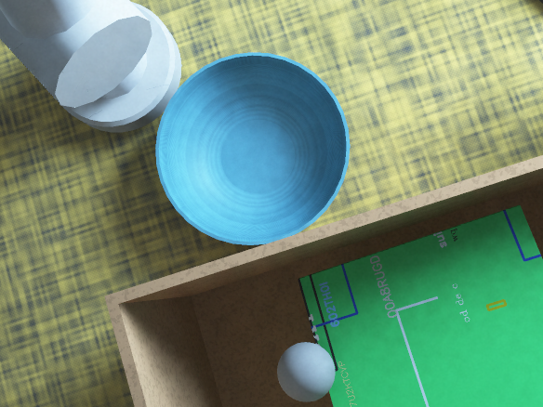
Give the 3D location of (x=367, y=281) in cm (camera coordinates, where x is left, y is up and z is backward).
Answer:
(-7.1, -5.7, -52.9)

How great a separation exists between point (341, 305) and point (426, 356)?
0.230 ft

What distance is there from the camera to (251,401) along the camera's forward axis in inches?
26.09

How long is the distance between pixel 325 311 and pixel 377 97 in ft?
0.800

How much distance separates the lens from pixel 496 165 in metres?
0.665

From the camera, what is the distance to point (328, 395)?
656 millimetres

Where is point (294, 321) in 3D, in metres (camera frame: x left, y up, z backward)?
(-0.021, -0.110, -0.666)

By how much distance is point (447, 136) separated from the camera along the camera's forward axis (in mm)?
672

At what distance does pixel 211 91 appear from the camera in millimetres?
672

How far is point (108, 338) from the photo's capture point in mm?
686

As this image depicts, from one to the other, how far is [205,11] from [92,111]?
0.498ft

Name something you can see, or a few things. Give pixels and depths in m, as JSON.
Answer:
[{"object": "ball", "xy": [306, 372], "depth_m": 0.487}, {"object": "bowl", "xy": [252, 149], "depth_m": 0.686}]

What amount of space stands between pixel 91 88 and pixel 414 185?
1.000ft

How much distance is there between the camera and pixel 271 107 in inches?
26.99

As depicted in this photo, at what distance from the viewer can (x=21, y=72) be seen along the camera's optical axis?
2.374 ft
